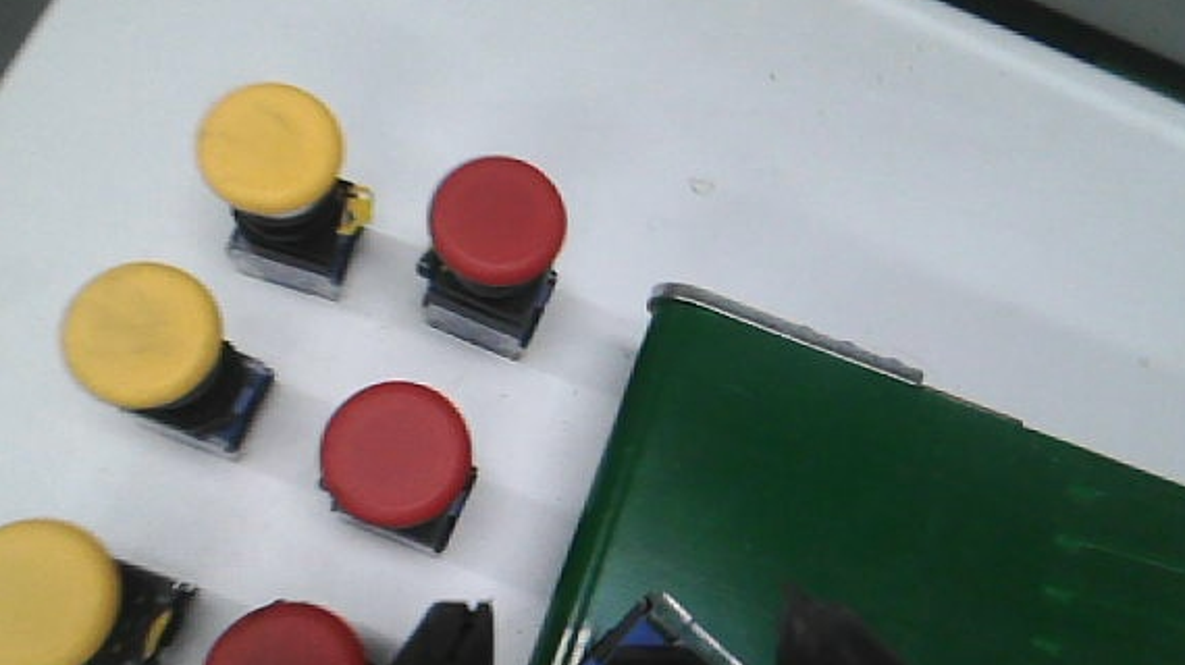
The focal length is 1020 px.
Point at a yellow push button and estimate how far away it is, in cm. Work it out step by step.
Pixel: (142, 333)
Opposite edges: (142, 262), (142, 408)
Apparent span = 408 - 262 = 146 px
True span ~ 3.7 cm
Depth = focal length * true span / apparent span = 1020 * 3.7 / 146 = 25.8 cm
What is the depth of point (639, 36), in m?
0.39
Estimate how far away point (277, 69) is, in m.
0.36
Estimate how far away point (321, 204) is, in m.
0.29
